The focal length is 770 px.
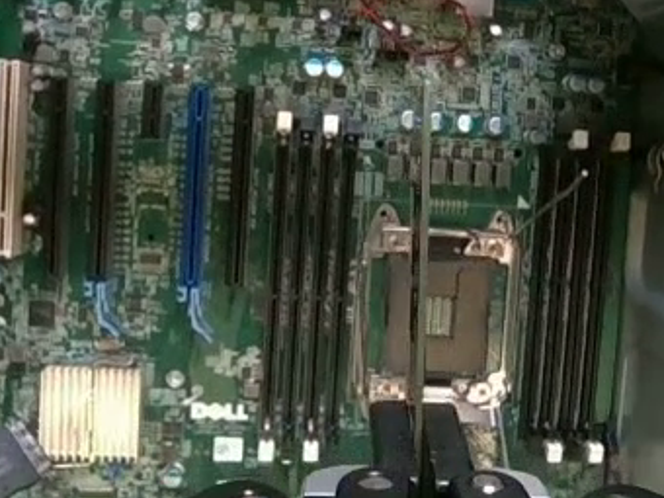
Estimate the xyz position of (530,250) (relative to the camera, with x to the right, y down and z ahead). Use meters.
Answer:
(0.096, 0.001, 0.372)

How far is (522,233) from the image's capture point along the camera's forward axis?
370mm

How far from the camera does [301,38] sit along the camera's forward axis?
0.353 metres

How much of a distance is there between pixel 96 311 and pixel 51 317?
0.068 feet

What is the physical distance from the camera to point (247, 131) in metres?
0.349

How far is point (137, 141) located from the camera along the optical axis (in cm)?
35.3

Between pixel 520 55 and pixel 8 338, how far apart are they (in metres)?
0.273

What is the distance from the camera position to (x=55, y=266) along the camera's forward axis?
0.351m

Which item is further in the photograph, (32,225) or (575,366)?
(575,366)

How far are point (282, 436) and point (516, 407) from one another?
4.56 inches

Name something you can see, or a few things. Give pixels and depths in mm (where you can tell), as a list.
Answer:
- ram (422,235)
- processor socket (442,313): 373 mm

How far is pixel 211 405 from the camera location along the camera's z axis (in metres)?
0.368

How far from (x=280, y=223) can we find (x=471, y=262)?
9.4 cm

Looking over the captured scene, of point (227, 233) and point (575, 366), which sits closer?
point (227, 233)

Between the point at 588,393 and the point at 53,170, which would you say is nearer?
the point at 53,170

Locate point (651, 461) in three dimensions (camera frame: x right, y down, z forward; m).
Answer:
(0.148, 0.098, 0.357)

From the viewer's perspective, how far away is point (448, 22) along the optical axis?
34.8 cm

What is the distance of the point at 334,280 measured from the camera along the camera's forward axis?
364 millimetres
